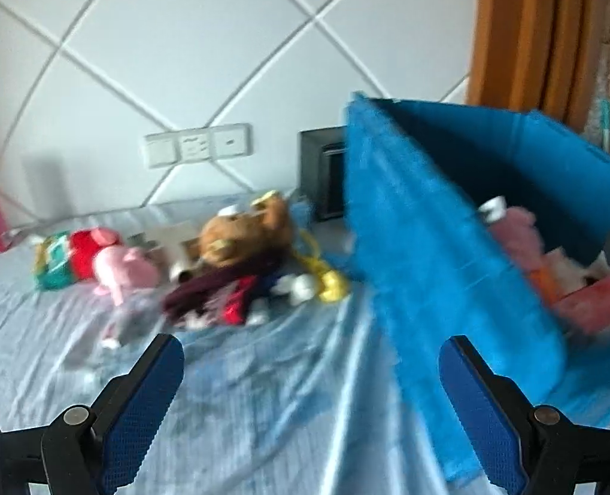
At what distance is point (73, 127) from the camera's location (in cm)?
72.5

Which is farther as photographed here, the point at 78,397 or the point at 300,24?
the point at 300,24

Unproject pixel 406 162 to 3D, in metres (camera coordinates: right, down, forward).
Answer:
(0.104, -0.088, 0.365)

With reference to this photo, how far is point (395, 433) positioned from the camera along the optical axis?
41.6 centimetres

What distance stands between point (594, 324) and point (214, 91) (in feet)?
2.72

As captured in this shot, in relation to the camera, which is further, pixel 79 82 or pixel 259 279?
pixel 79 82

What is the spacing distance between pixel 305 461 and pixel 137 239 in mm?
530

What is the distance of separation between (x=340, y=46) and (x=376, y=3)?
146 mm

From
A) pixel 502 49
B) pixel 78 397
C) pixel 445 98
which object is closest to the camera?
pixel 78 397

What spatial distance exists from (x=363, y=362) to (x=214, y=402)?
21.6 centimetres

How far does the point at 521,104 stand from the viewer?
83.5cm

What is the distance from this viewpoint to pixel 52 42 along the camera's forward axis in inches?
23.39

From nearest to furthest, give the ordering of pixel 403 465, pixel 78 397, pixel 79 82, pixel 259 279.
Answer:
1. pixel 403 465
2. pixel 78 397
3. pixel 259 279
4. pixel 79 82

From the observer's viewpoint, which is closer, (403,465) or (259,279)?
(403,465)

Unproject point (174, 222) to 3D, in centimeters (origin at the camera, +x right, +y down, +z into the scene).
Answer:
(-30.2, -5.7, 81.6)

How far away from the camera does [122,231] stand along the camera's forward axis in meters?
0.78

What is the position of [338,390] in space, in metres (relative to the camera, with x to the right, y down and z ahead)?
(0.045, 0.194, 0.473)

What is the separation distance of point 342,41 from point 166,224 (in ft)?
1.97

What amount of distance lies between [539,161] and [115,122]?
932 mm

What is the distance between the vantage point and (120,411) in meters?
0.07

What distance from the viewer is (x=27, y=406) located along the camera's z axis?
400 mm

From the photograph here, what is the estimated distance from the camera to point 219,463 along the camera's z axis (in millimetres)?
381

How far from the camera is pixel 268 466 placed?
38.2 cm
